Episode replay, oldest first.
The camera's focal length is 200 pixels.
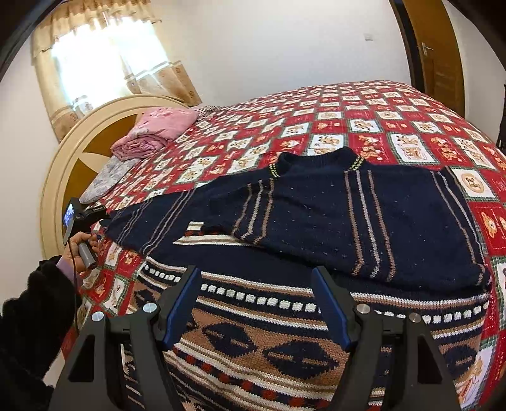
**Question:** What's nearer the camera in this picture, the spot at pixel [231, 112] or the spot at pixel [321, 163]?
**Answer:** Should be the spot at pixel [321, 163].

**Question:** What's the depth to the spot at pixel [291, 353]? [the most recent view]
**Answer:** 14.3 cm from the camera.

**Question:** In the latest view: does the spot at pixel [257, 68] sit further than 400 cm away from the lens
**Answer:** no

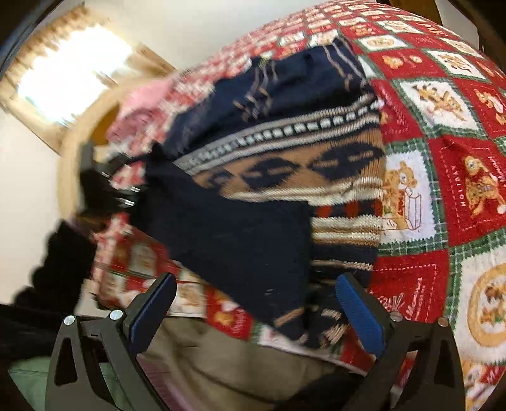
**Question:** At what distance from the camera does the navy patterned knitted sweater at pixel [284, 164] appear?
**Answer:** I'd say 18.7 cm.

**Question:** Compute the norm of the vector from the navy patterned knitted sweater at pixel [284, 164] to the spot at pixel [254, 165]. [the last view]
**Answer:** The distance is about 3.8 cm.

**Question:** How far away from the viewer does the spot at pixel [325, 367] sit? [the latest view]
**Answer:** Roughly 12.7 cm from the viewpoint.

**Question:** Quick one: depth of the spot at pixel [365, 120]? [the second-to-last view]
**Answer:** Estimated at 42.4 cm.

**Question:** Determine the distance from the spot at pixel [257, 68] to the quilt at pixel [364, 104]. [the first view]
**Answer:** Just about 166.7 cm.

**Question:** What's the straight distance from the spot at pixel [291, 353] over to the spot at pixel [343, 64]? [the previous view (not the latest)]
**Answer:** About 231.4 cm.

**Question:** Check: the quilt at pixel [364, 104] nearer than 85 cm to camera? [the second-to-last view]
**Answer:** yes

